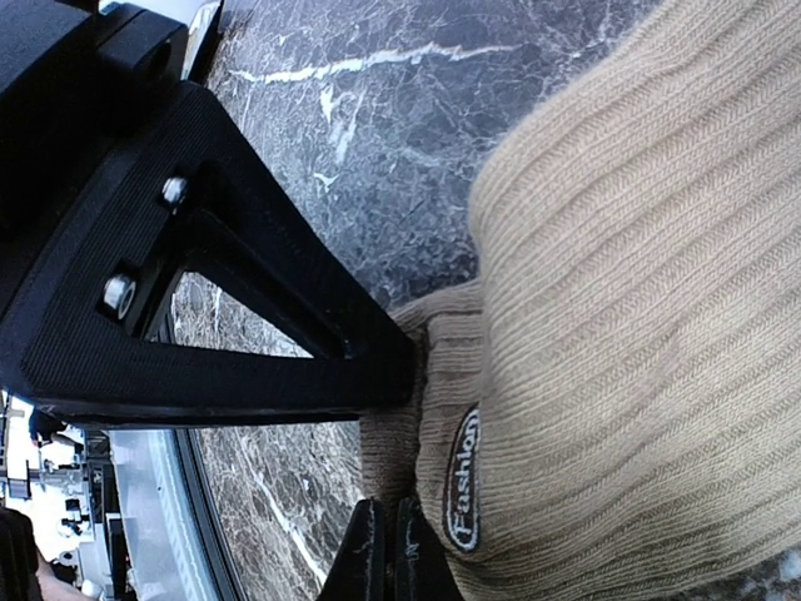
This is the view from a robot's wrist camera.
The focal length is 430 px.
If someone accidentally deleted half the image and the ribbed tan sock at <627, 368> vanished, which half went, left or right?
right
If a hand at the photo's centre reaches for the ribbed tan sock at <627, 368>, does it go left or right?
right
